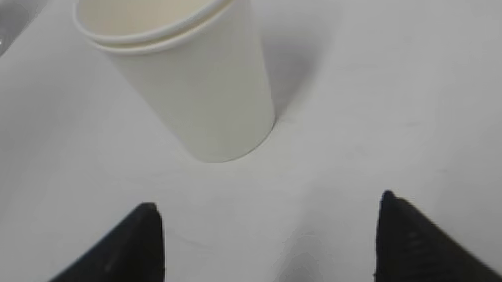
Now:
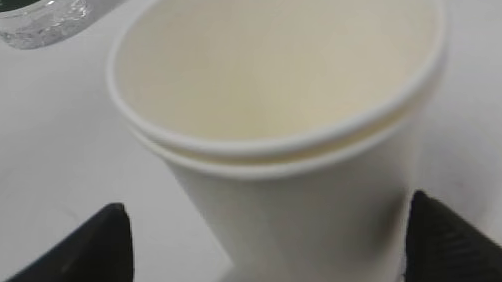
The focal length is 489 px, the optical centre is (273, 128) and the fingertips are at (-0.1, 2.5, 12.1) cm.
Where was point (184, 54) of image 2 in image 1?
[114, 5]
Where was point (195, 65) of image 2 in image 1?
[123, 10]
